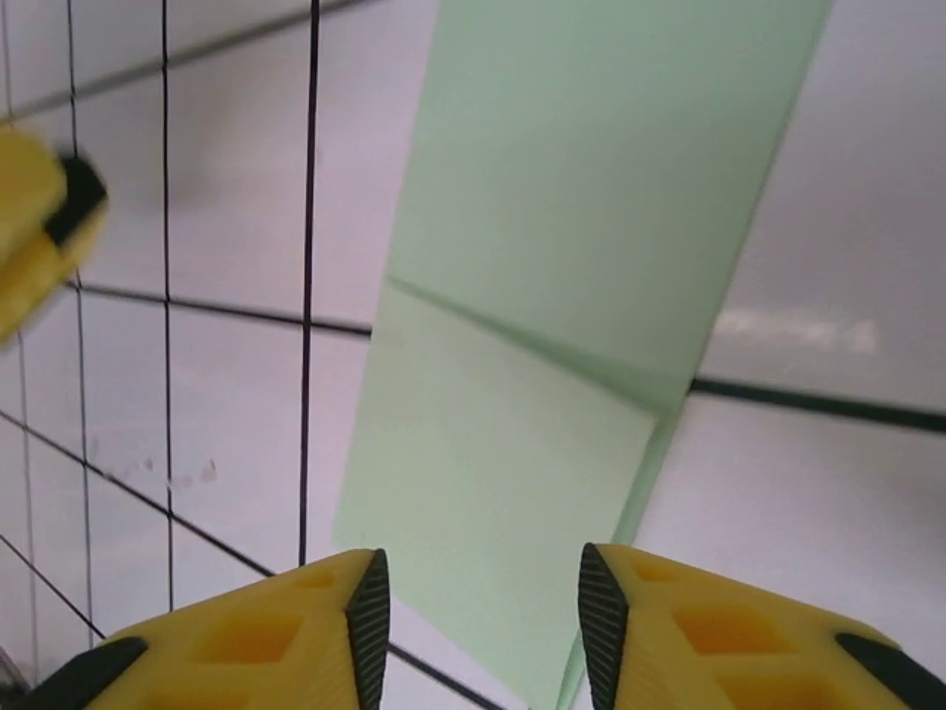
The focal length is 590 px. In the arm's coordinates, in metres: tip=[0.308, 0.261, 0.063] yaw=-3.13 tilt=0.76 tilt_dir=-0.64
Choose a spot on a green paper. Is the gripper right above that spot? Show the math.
Green paper: pixel (596, 139)
Spot straight below the gripper: (623, 500)
Offset right in the image ≈ -0.004 m
Offset up in the image ≈ 0.082 m
Image right, in the arm's axes = (cos(yaw), sin(yaw)) = (cos(-3.13), sin(-3.13)) = (-1.000, -0.012)
Image up, in the arm's axes = (-sin(yaw), cos(yaw)) = (0.012, -1.000)
Move = offset right × image right + offset up × image up = -0.004 × (-1.000, -0.012) + 0.082 × (0.012, -1.000) = (0.005, -0.082) m
Goal = tip + move = (0.308, 0.261) + (0.005, -0.082) = (0.313, 0.179) m
Distance to move = √(0.005² + (-0.082)²) = 0.082 m
Lined up (within 0.02 m)? 0.082 ≥ 0.02, so no
